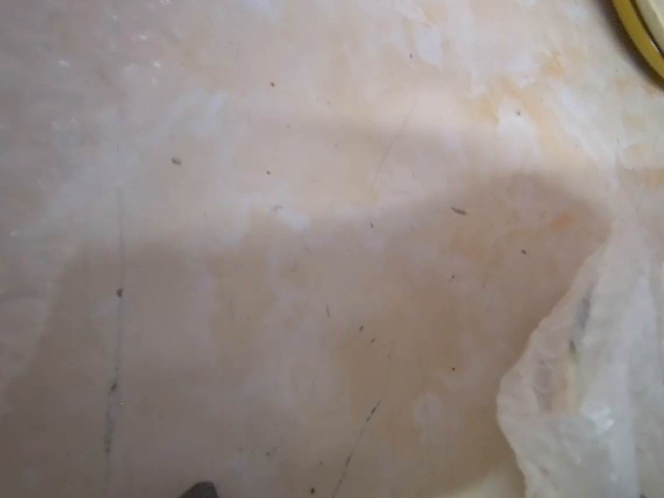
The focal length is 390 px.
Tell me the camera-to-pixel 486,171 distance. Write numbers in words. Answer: six inches
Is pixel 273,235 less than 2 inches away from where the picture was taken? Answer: no
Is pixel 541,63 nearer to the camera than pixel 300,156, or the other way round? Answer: pixel 300,156
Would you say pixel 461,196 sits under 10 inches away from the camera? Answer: yes
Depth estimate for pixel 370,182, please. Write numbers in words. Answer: five inches
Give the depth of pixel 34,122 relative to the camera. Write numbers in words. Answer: four inches
